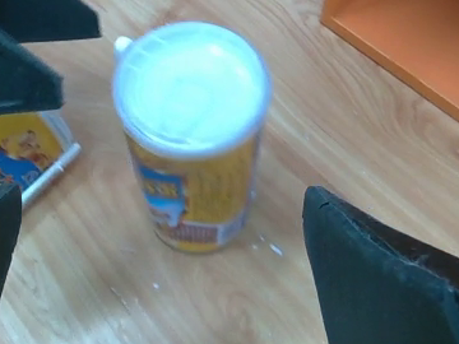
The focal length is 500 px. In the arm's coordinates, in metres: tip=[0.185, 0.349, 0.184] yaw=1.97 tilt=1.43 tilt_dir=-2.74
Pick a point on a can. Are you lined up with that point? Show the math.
Can: pixel (191, 89)
Spot straight below the gripper: (182, 320)
Offset right in the picture ≈ 0.010 m
Offset up in the picture ≈ 0.061 m
Picture right, in the arm's axes = (cos(yaw), sin(yaw)) = (cos(1.97), sin(1.97)) = (-0.389, 0.921)
Picture up, in the arm's axes = (-sin(yaw), cos(yaw)) = (-0.921, -0.389)
Move = offset right * picture right + offset up * picture up = 0.010 * (-0.389, 0.921) + 0.061 * (-0.921, -0.389) = (-0.060, -0.015) m
Target = tip + move = (0.185, 0.349) + (-0.060, -0.015) = (0.125, 0.334) m
Length of the move = sqrt((-0.060)^2 + (-0.015)^2) = 0.062 m
Lined up (within 0.02 m)? 0.062 >= 0.02, so no
